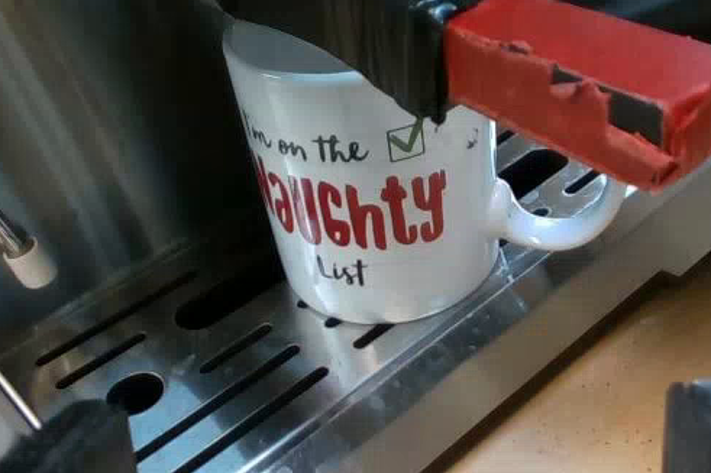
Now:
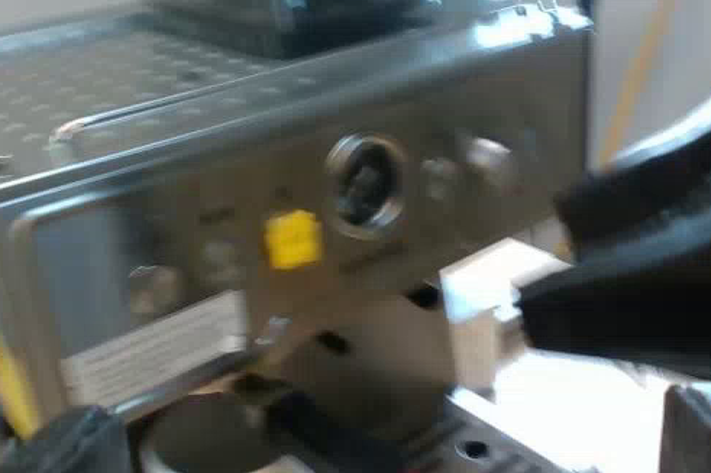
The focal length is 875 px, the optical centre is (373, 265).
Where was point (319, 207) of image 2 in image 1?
out of view
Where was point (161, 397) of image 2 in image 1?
out of view
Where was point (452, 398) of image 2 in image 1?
hidden
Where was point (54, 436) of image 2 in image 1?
on the gripper
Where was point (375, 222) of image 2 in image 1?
out of view
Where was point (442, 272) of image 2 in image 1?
out of view
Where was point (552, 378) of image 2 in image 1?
hidden
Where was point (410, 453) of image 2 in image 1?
hidden
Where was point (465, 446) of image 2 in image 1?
hidden
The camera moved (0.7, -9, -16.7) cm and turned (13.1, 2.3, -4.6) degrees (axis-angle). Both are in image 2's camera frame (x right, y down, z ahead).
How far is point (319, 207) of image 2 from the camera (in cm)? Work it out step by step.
Same point in image 1: out of view, so can't triangulate
Depth by eye ≈ 35.2 cm
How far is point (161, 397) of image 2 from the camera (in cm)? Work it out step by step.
Same point in image 1: out of view, so can't triangulate
Depth by eye ≈ 32.7 cm
